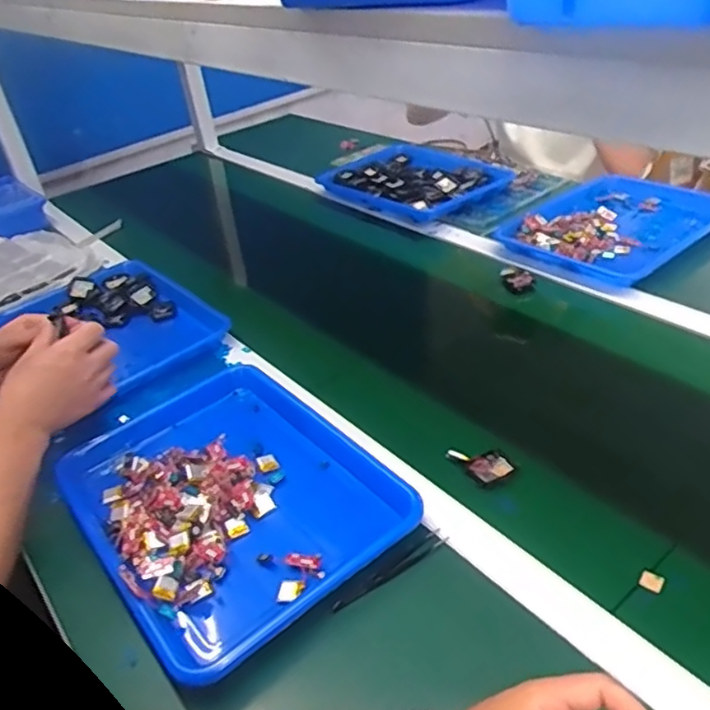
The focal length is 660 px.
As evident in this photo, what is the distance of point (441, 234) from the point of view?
1.069 m

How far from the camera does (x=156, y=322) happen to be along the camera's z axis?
36.75 inches

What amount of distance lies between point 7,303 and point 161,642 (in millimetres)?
699

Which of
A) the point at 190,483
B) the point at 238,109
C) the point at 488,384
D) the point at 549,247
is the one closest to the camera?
the point at 190,483

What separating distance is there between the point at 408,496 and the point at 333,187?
2.588ft

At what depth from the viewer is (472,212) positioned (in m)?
1.114

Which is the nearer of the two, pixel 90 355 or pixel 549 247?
pixel 90 355

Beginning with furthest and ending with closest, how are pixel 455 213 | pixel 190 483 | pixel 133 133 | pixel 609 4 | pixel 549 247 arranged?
1. pixel 133 133
2. pixel 455 213
3. pixel 549 247
4. pixel 190 483
5. pixel 609 4

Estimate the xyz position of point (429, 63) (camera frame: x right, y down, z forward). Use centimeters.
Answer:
(4.6, -18.2, 40.9)

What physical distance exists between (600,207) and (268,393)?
0.616m

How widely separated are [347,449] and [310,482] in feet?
0.164

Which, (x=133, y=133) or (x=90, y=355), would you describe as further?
(x=133, y=133)

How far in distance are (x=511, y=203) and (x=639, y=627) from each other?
30.92 inches

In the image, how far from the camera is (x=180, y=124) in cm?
189.1

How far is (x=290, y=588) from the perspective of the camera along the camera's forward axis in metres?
0.545

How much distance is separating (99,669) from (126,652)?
22 millimetres

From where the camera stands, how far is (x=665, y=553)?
1.784ft

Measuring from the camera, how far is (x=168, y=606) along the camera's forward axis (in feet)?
1.762

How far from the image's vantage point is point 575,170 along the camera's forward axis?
133.1cm

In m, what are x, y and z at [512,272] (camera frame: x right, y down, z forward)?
(0.220, -0.116, 0.916)

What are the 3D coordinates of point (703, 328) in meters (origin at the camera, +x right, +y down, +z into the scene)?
(0.427, -0.033, 0.803)

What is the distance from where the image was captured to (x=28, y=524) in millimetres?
602

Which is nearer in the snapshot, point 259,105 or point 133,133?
point 133,133
